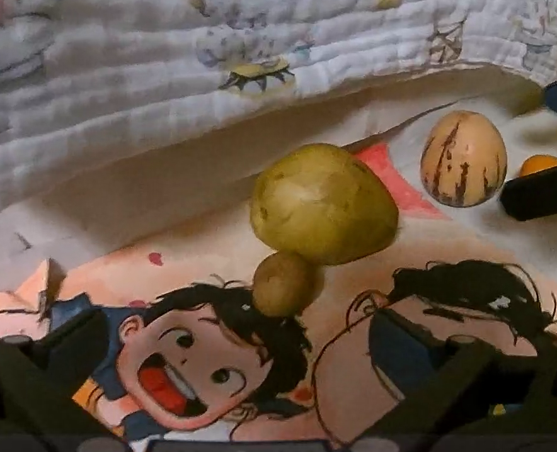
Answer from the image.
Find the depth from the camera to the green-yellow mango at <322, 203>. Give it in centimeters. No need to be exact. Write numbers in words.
Twenty centimetres.
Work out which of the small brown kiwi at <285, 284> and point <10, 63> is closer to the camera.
Point <10, 63>.
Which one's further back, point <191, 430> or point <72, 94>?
Point <191, 430>.
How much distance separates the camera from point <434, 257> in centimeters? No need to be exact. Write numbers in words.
Twenty-three centimetres.
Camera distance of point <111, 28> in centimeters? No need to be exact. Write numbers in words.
Twelve centimetres.
